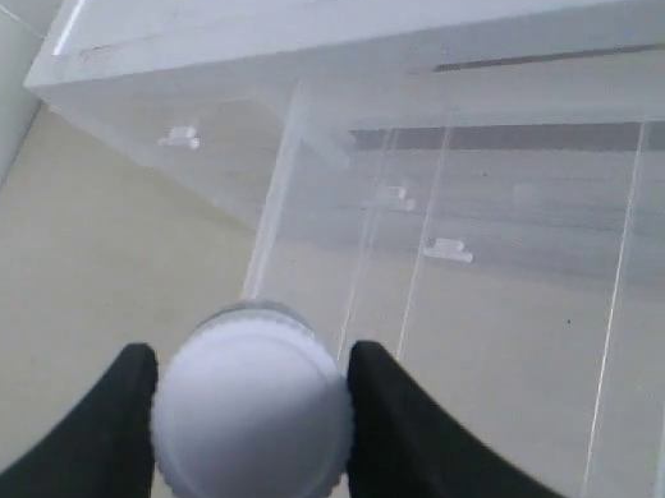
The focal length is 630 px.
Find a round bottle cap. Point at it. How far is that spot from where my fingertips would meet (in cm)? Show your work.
Where the fingertips would meet: pixel (250, 388), depth ≈ 12.0 cm
Round bottle cap: pixel (251, 423), depth ≈ 10.3 cm
Forward = object depth - fingertip depth = 10.3 - 12.0 = -1.7 cm
Right of the fingertips ≈ 0.0 cm
Down from the fingertips ≈ 0.1 cm
Total distance = √(forward² + right² + down²) = √((-1.7)² + 0.0² + 0.1²) = 1.7 cm
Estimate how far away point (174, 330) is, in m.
0.555
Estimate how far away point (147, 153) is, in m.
0.400
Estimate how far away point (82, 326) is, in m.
0.648
